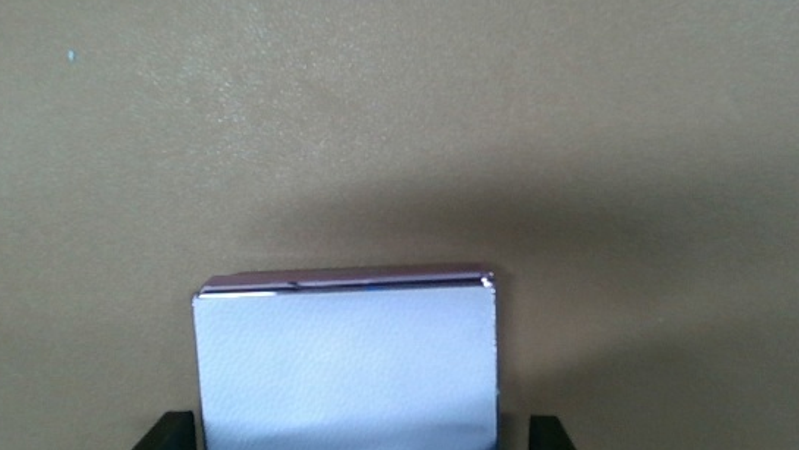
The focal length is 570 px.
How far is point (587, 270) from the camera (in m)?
0.148
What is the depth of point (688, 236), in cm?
14.6
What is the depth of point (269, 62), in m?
0.145
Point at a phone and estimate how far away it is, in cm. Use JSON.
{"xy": [348, 381], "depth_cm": 13.8}
